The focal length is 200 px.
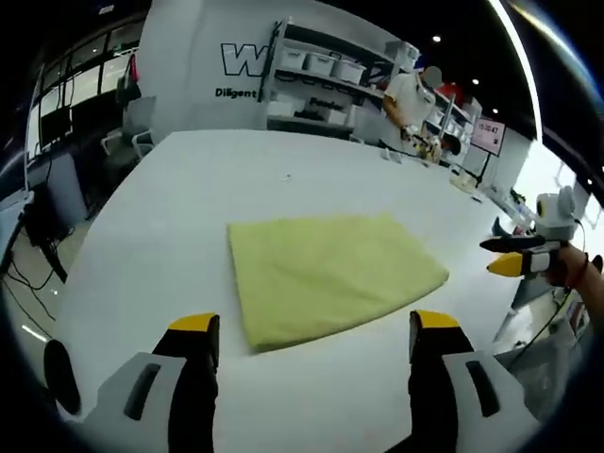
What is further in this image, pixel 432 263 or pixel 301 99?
pixel 301 99

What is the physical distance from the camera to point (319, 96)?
241.2 cm

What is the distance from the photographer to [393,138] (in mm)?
1321

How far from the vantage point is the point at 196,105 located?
2.655ft

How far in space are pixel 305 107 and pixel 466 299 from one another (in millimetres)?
2841

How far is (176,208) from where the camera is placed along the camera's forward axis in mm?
331

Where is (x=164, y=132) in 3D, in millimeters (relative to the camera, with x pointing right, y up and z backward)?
(-1711, 1134, -1767)

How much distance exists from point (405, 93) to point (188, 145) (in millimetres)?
1434

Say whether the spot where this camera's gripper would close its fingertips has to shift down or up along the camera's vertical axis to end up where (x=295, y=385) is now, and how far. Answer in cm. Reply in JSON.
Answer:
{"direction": "down", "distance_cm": 11.0}

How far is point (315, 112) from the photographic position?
2.141m

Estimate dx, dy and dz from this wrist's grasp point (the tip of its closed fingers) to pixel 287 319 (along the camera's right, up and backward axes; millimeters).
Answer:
(-20, -58, -91)

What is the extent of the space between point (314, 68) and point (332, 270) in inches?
89.11

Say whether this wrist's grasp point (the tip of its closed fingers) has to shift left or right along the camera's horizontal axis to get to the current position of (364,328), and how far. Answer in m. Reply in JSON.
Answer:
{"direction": "right", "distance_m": 0.076}

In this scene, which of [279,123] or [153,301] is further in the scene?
[279,123]

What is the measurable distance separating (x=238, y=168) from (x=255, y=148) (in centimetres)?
20.8

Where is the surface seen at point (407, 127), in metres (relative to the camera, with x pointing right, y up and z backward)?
(0.715, 0.702, -1.168)

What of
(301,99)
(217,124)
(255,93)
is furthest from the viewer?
(301,99)

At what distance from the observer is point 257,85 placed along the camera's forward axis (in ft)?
6.715

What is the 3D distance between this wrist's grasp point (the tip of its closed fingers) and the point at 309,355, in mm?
109

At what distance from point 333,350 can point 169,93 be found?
2643mm

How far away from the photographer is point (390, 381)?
0.541 ft

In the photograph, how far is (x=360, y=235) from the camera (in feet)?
1.233

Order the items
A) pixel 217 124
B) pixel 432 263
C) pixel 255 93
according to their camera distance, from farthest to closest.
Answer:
pixel 255 93
pixel 217 124
pixel 432 263

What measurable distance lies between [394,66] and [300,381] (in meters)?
2.995

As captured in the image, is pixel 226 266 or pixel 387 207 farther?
pixel 387 207

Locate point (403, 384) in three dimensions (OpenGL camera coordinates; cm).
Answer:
(11.5, -18.7, -16.1)

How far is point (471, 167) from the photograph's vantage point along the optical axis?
3.036m
